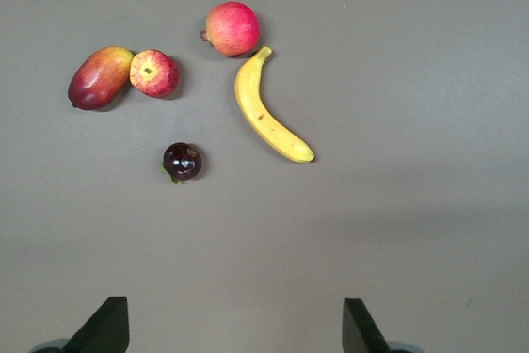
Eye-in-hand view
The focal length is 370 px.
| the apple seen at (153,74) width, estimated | 2.7 inches |
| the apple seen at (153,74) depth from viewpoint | 21.0 inches |
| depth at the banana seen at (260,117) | 22.0 inches |
